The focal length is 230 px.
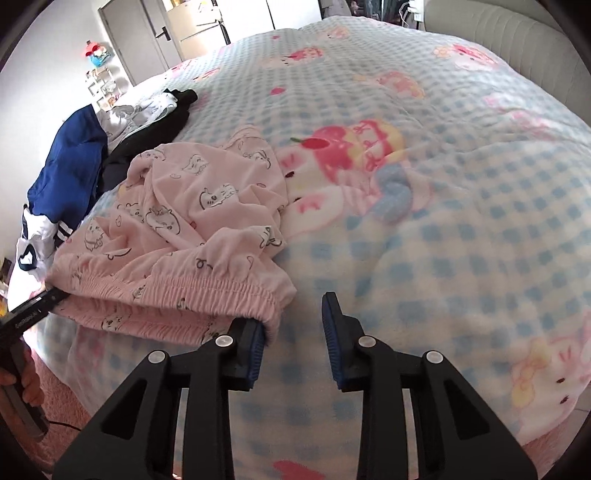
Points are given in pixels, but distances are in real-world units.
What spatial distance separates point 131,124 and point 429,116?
61.4 cm

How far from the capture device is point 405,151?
21.4cm

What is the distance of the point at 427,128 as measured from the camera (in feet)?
0.813

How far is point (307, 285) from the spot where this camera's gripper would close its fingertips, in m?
0.024

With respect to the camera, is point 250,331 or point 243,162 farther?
point 243,162

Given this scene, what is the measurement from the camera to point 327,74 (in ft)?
1.342

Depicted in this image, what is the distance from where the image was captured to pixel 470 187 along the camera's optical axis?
0.169m

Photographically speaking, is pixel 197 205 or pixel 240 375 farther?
pixel 197 205

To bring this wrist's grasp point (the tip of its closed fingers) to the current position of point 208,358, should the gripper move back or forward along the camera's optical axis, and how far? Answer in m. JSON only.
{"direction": "back", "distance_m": 0.064}

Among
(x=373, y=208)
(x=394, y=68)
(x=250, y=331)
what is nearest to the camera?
(x=250, y=331)

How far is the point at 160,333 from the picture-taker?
0.413 ft

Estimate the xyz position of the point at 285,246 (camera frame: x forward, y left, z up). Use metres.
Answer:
(0.169, 0.006, -0.004)

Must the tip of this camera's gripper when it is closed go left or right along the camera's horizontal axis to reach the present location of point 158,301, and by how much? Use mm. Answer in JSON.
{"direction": "left", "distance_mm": 79}

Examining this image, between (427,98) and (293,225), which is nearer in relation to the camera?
(293,225)

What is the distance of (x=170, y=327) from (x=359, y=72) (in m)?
0.565

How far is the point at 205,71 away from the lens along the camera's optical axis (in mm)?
649

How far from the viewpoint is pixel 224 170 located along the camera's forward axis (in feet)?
0.712

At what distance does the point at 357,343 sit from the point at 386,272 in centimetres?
8.4

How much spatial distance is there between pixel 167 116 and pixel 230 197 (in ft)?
1.181

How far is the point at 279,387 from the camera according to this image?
0.406 ft

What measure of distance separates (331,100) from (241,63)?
519mm

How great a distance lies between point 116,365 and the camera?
14.5 centimetres

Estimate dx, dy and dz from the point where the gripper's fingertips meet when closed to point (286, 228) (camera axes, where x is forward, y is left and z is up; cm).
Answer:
(5.3, 0.6, 4.7)

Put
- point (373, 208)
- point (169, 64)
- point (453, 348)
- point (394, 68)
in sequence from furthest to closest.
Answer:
point (169, 64), point (394, 68), point (373, 208), point (453, 348)

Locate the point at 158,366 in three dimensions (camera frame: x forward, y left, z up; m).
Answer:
(0.059, 0.046, -0.042)

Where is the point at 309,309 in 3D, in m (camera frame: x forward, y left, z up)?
(0.143, -0.010, -0.044)

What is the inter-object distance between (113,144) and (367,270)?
1.765 feet
